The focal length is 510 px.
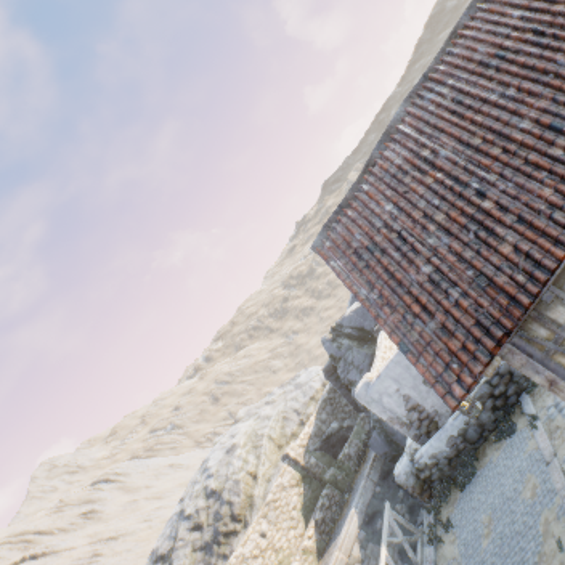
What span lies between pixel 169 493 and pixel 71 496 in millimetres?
19235

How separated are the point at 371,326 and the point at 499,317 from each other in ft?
57.8

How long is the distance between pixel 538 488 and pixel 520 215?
19.3 feet

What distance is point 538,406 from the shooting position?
1157cm

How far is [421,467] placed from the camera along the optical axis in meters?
14.3

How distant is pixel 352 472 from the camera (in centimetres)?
2542

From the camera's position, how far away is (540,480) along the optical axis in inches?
393

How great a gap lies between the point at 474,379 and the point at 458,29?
20.1 feet

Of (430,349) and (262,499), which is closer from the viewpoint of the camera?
(430,349)

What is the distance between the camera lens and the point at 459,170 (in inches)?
306

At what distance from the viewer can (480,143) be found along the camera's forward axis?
24.7 feet

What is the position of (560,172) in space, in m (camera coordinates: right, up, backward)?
(3.75, 1.47, -6.34)

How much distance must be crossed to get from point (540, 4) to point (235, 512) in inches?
1108

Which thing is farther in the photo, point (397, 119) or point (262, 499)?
point (262, 499)

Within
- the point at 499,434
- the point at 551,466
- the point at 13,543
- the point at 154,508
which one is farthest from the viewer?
the point at 13,543

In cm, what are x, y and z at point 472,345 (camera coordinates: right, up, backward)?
(260, -81, -688)

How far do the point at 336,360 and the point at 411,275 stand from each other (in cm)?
1878

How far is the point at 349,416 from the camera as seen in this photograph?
93.2 ft

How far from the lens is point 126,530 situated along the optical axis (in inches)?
2691

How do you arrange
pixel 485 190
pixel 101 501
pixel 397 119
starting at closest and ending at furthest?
pixel 485 190, pixel 397 119, pixel 101 501

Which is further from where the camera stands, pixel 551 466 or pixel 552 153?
pixel 551 466

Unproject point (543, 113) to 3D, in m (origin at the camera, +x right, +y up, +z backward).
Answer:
(3.82, 2.46, -6.78)

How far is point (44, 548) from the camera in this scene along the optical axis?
70.9 metres
